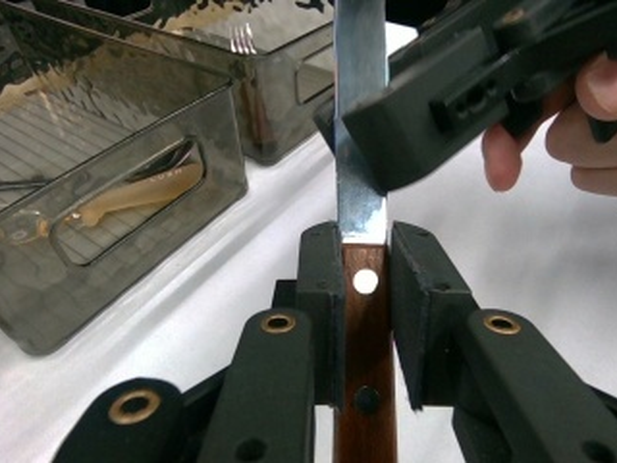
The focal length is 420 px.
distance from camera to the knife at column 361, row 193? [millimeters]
99
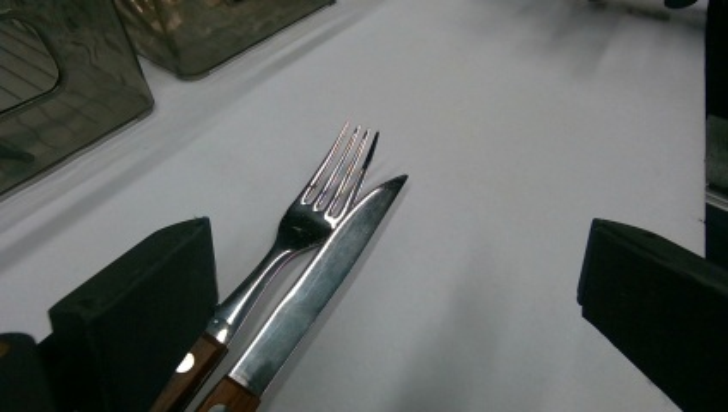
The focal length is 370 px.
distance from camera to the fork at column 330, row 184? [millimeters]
172
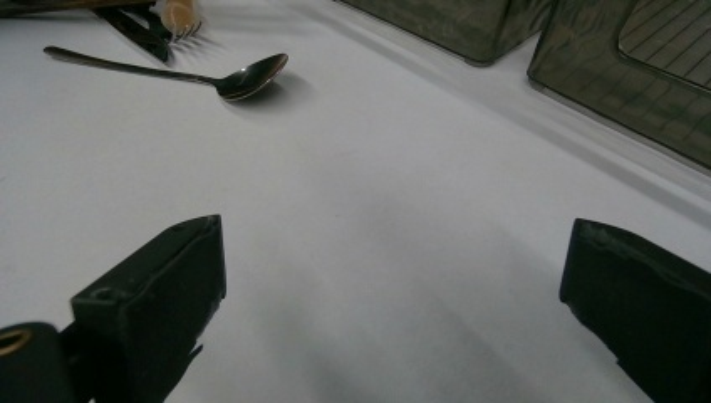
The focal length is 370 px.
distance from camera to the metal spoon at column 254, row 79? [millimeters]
198
